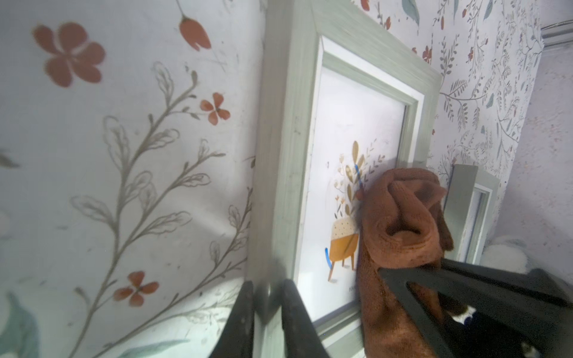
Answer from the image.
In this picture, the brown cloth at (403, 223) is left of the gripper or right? right
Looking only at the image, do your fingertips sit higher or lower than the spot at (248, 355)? higher
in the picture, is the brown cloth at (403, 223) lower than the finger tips no
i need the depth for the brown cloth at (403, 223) about 12.7 centimetres
